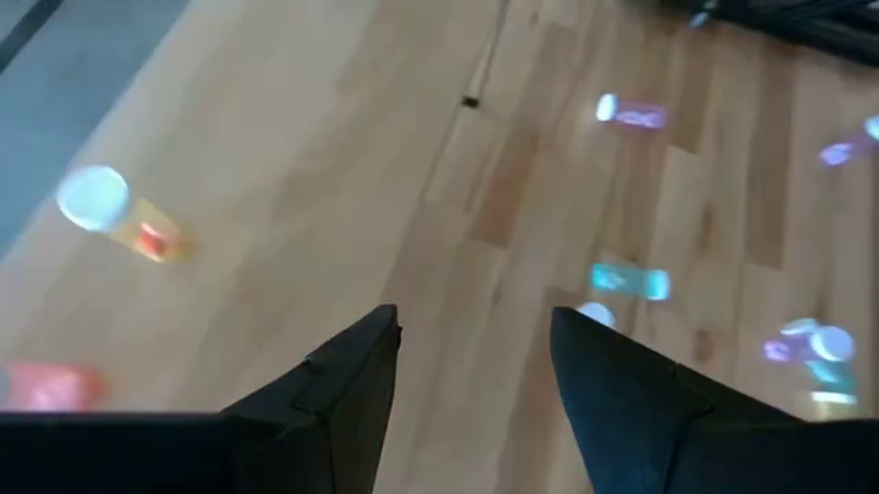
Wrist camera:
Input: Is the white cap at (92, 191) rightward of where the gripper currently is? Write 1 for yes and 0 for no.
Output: 0
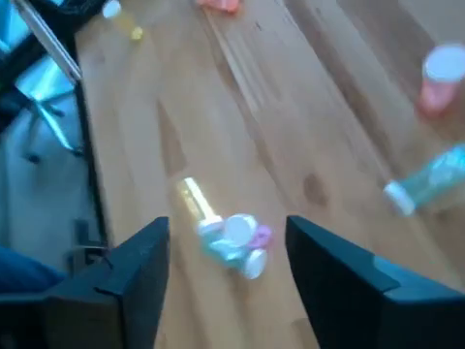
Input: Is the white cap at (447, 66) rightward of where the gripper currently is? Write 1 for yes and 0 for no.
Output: 1
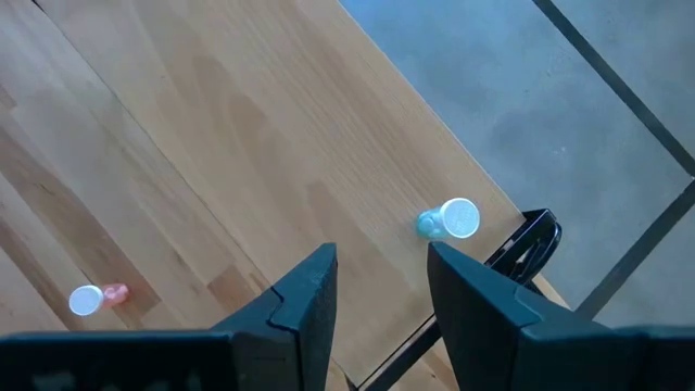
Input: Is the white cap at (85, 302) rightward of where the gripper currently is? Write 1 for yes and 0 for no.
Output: 0
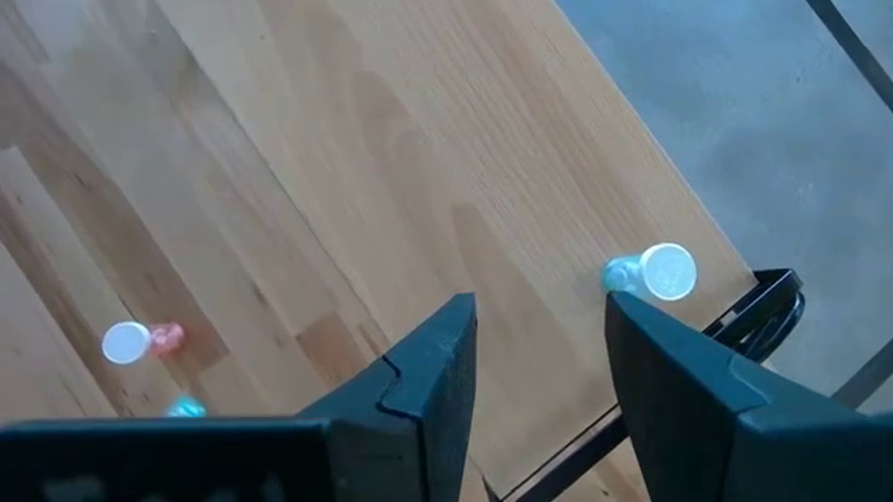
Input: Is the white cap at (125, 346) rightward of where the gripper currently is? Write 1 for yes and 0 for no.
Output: 0
